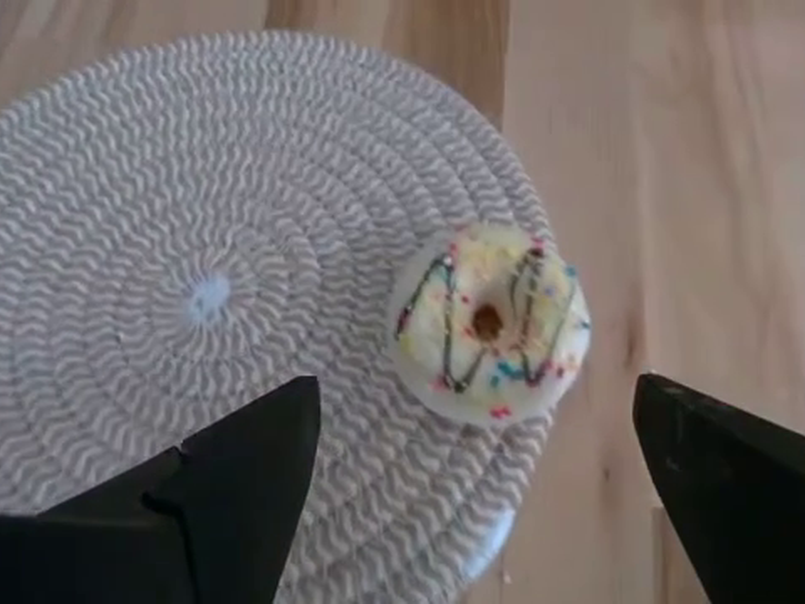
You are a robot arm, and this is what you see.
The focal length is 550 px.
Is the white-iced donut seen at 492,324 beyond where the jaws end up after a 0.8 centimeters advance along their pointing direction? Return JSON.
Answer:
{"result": true}
